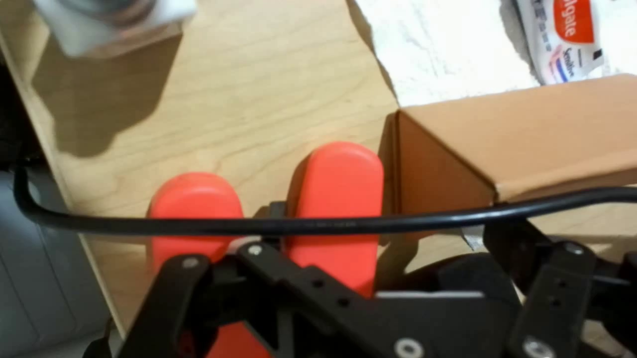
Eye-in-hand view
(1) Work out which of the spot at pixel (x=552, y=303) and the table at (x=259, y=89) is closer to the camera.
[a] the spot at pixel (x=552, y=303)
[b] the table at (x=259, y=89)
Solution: [a] the spot at pixel (x=552, y=303)
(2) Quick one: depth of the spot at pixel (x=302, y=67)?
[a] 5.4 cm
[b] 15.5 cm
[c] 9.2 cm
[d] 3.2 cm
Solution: [b] 15.5 cm
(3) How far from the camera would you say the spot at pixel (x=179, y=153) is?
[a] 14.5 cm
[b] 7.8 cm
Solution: [a] 14.5 cm
